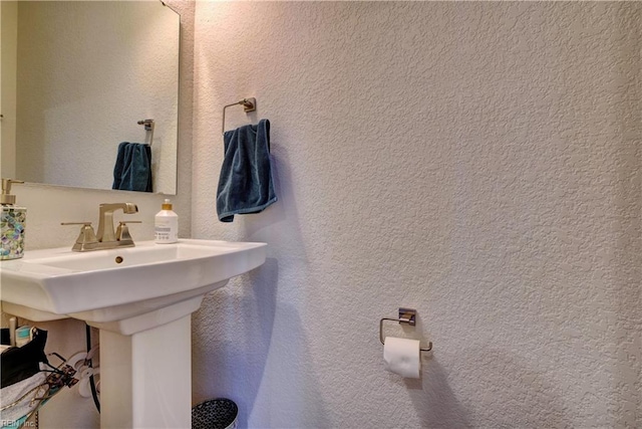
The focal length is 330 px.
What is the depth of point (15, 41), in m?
0.829
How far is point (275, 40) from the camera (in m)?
1.106
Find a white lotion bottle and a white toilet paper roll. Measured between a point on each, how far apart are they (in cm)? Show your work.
White lotion bottle: at (166, 225), depth ≈ 103.1 cm
White toilet paper roll: at (402, 357), depth ≈ 85.8 cm
Offset across the image ≈ 76.6 cm
Depth offset = 103.1 − 85.8 = 17.3 cm
Straight-line distance = √(offset across the image² + depth offset²) = √(76.6² + 17.3²) = 78.5 cm
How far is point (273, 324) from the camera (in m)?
1.100
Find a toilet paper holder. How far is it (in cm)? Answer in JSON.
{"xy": [405, 320], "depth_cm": 91.3}
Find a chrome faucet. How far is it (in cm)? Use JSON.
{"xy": [105, 229], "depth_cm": 91.2}
